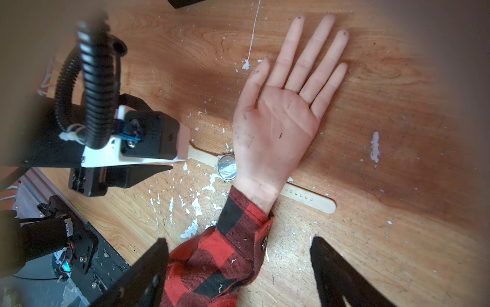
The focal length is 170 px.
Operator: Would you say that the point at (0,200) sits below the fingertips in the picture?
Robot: No.
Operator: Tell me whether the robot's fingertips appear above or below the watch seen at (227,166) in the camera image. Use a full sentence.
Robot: In the camera image, the robot's fingertips are below the watch seen at (227,166).
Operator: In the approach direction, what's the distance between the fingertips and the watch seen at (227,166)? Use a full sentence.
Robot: The gripper's remaining advance to be level with the watch seen at (227,166) is 134 millimetres.
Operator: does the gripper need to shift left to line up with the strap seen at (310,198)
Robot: no
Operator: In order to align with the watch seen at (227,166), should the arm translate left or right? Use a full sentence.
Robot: Measured against the claw, the watch seen at (227,166) lies left.
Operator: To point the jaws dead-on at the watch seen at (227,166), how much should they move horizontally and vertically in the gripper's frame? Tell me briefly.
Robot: It's 18 millimetres to the left and 34 millimetres down.
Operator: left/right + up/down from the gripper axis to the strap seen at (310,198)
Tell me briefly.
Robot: Move 77 millimetres to the right and 41 millimetres down.
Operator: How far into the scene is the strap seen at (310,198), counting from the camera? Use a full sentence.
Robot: Looking through the camera, the strap seen at (310,198) is about 188 millimetres away.
